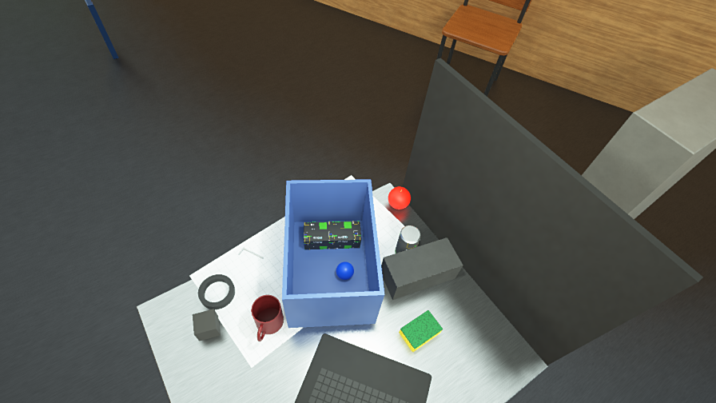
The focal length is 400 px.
Between the point at (398, 388) and the box located at (332, 235), the lens is nearest to the point at (398, 388).
The vector from the point at (350, 337) to the sponge located at (420, 330) has a length of 20.7 centimeters.
The box located at (332, 235) and the point at (375, 257) sit about 24.8 centimeters from each other.
The point at (398, 388) and the mug located at (267, 313) are 43.3 centimeters apart.
